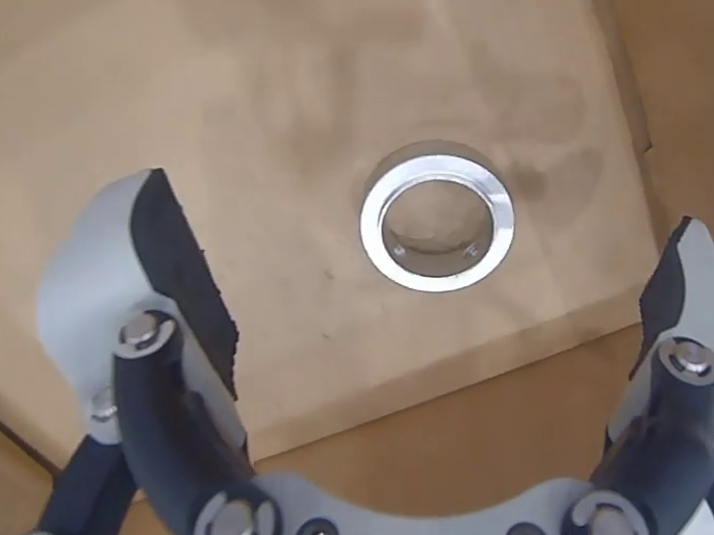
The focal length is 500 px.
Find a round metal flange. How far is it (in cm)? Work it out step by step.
Pixel: (434, 161)
Endpoints: (360, 217), (513, 217)
Size in pixels = 513 - 360 = 153 px
True size ~ 4.8 cm
Depth = focal length * true size / size in pixels = 500 * 4.8 / 153 = 15.7 cm
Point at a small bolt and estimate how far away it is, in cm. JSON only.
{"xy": [231, 532], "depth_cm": 5.7}
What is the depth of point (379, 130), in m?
0.16
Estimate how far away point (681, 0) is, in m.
0.10
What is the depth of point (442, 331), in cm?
19.4
